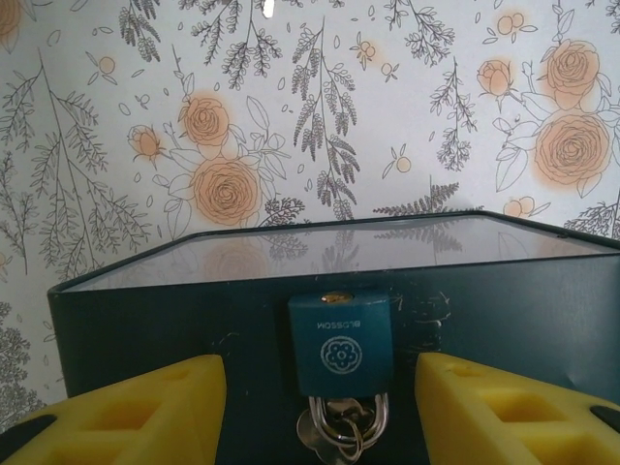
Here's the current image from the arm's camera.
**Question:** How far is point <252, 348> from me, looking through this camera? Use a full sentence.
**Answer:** Measured from the camera, point <252, 348> is 9.9 cm away.

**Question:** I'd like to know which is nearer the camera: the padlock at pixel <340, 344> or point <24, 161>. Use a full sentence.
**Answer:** Of the padlock at pixel <340, 344> and point <24, 161>, nearest the camera position is the padlock at pixel <340, 344>.

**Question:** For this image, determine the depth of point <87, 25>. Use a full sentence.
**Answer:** The distance between the lens and point <87, 25> is 21.5 cm.

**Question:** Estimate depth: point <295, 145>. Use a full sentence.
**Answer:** Point <295, 145> lies at roughly 21.8 cm from the camera.

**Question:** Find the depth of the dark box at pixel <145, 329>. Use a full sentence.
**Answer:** The dark box at pixel <145, 329> is at a depth of 10.2 cm.

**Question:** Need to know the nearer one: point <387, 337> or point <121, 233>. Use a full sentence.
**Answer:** Checking point <387, 337> against point <121, 233>, the one with less depth is point <387, 337>.

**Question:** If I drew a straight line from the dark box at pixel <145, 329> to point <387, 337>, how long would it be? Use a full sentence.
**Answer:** The Euclidean distance from the dark box at pixel <145, 329> to point <387, 337> measures 6.3 cm.

